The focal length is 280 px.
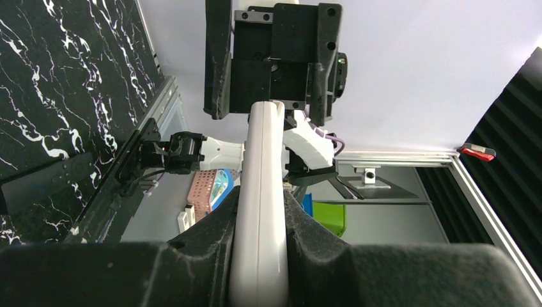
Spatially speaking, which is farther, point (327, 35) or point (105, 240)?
point (105, 240)

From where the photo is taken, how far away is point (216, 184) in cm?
100.3

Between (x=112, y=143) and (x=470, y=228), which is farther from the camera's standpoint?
(x=470, y=228)

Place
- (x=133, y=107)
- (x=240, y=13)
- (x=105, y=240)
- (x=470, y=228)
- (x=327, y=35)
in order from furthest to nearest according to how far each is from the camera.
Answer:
(x=470, y=228)
(x=133, y=107)
(x=105, y=240)
(x=240, y=13)
(x=327, y=35)

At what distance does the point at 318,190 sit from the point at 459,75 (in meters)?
2.808

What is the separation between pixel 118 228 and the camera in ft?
1.781

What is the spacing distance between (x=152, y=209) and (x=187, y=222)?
22.9 cm

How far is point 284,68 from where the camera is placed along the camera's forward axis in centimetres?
26.7

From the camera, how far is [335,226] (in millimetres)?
2865

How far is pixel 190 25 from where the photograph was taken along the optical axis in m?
0.695

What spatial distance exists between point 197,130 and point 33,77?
601 millimetres

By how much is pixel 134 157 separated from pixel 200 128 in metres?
0.372

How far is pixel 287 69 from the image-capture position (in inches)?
10.52

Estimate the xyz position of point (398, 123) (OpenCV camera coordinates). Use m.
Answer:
(0.424, -0.104, 0.880)

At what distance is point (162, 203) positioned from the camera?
0.757m

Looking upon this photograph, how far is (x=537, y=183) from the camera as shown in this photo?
212.7 centimetres

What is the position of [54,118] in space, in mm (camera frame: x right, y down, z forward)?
(-300, -53, 388)

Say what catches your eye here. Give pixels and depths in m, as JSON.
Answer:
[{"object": "white remote control", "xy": [262, 173], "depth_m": 0.106}]
